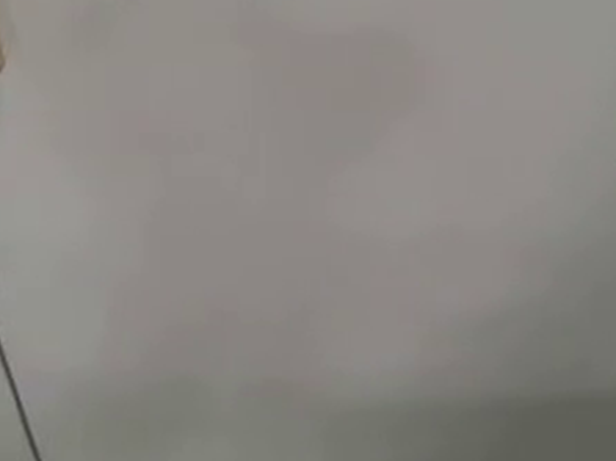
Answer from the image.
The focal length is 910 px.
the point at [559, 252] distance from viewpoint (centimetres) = 38.7
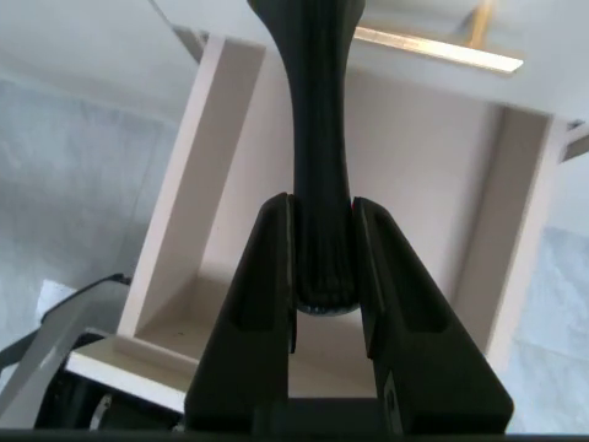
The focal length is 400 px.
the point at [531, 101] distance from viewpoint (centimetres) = 33.3
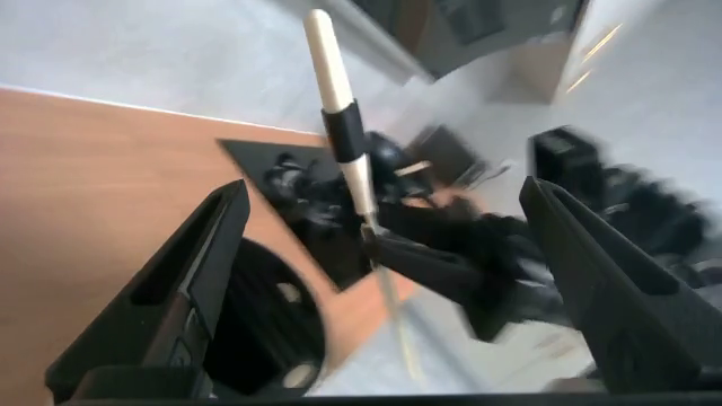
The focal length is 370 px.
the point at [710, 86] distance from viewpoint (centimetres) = 148.1
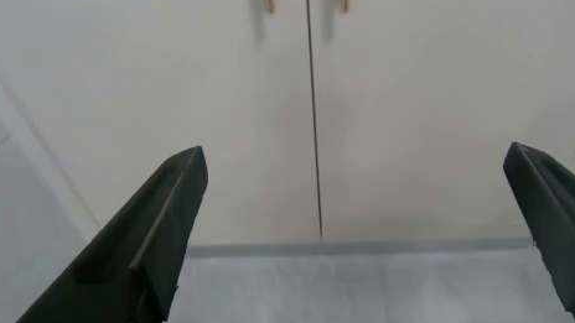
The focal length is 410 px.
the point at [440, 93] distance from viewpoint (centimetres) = 54.8
